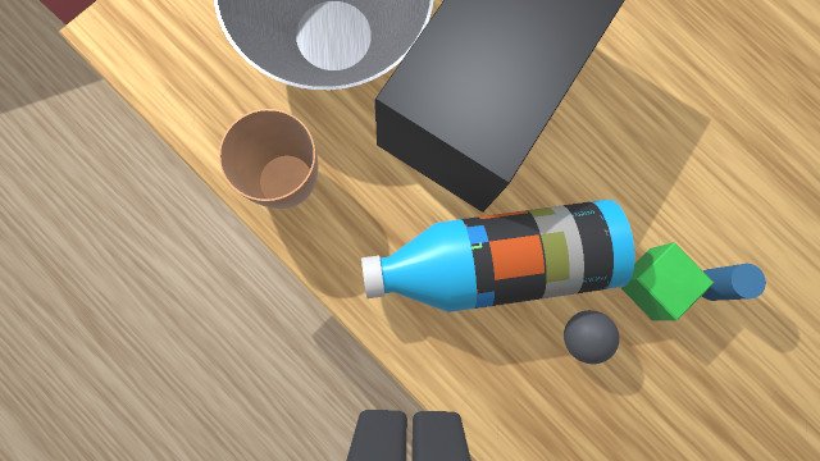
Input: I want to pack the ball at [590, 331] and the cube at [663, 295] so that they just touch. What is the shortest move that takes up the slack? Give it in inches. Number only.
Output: 1.2
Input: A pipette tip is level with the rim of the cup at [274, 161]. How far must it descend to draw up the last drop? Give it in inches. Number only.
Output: 2.9
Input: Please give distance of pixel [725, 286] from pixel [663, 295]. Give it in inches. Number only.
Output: 1.9
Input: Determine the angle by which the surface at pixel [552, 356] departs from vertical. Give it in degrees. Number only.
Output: 90
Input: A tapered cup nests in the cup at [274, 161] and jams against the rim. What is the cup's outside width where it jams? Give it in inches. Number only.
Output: 2.4
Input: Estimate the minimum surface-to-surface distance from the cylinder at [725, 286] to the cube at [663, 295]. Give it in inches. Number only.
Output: 0.3
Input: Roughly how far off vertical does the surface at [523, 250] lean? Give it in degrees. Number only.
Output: 88
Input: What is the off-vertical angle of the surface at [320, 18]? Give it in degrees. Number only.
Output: 90
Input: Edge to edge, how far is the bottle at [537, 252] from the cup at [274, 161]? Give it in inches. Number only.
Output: 2.4
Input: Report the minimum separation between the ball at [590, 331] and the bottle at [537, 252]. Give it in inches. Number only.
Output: 0.6
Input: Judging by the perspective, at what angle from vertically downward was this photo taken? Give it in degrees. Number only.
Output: 9
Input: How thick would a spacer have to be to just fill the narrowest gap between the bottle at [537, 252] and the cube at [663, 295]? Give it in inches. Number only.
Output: 0.4
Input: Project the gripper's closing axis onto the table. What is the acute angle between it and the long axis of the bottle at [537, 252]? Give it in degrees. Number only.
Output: 9
